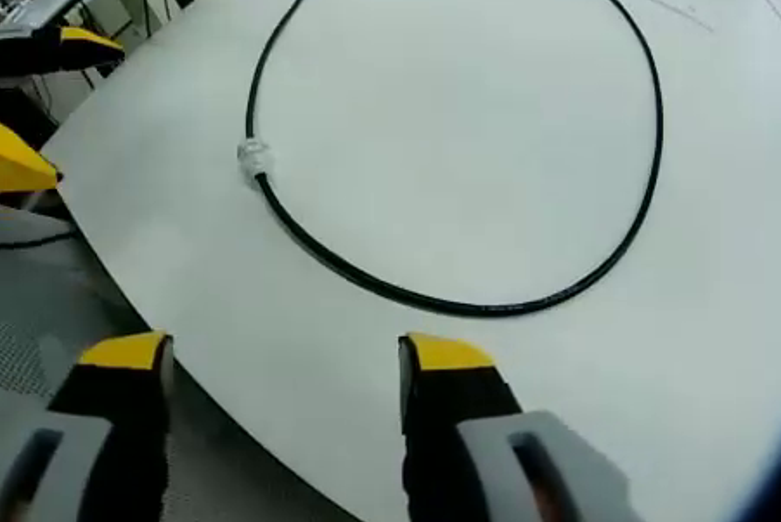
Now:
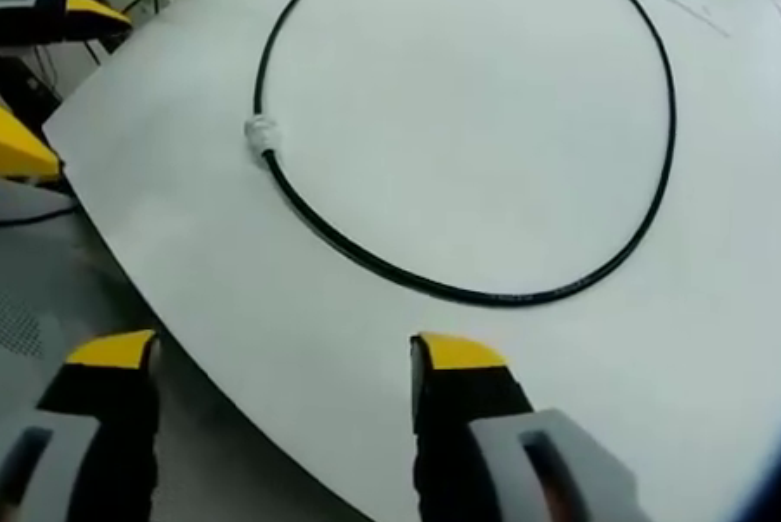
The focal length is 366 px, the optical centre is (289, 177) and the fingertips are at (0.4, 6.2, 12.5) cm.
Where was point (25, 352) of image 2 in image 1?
[23, 386]
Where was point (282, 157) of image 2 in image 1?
[275, 180]
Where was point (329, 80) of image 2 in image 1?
[319, 101]
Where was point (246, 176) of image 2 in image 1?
[240, 198]
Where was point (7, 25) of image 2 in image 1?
[5, 55]
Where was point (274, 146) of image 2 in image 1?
[266, 169]
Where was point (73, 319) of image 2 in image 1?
[74, 342]
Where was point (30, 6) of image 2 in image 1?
[26, 37]
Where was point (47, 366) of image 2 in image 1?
[51, 383]
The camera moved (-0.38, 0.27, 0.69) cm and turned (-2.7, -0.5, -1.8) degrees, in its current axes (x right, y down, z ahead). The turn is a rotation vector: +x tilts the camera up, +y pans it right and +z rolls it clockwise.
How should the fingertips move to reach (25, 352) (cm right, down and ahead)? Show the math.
Same point in image 1: (23, 386)
Lens distortion: too large to triangulate
Estimated depth: about 16.4 cm
Right of the camera: about -16.5 cm
Down from the camera: about 11.0 cm
Offset = (right, down, depth) - fingertips = (-16.5, 11.0, 16.4) - (0.4, 6.2, 12.5) = (-16.9, 4.8, 3.9) cm
Between the fingers? no
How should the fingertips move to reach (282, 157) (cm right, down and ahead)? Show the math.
Same point in image 1: (275, 180)
Lens distortion: small
With the camera's turn undone = (275, 180) rotated by (2.7, 0.5, 1.8) degrees = (278, 162)
Shift in y = 162 - 157 = 5 px, too small to triangulate
Estimated depth: about 25.7 cm
Right of the camera = (x - centre x) * depth / focal length = (282 - 289) * 25.7 / 366 = -0.5 cm
Down from the camera = (y - centre y) * depth / focal length = (157 - 177) * 25.7 / 366 = -1.4 cm
Offset = (right, down, depth) - fingertips = (-0.5, -1.4, 25.7) - (0.4, 6.2, 12.5) = (-0.9, -7.6, 13.2) cm
Between the fingers? no
